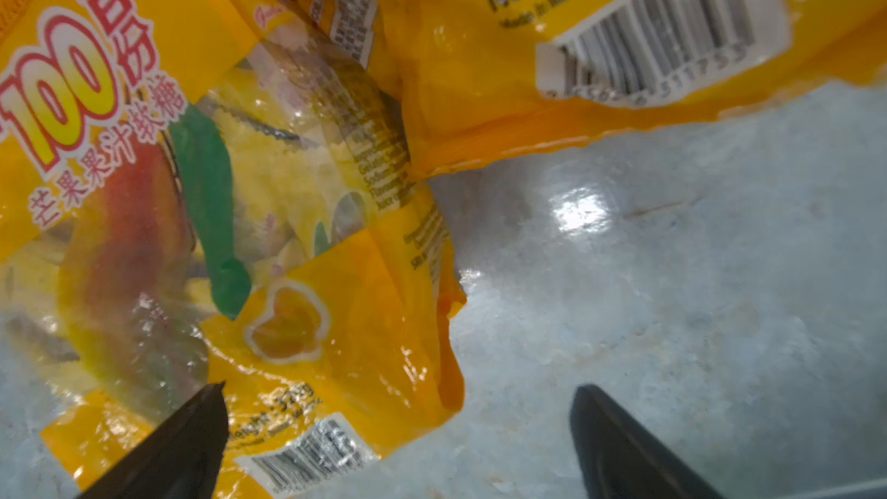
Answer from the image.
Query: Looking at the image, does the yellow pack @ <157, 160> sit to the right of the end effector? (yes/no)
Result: no
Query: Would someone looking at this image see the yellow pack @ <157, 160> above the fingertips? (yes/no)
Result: yes
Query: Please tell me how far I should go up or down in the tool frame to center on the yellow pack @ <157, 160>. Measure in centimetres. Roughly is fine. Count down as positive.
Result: -5
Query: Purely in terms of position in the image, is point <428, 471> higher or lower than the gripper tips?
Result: lower
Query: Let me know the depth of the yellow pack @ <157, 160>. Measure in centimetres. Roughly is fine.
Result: 10
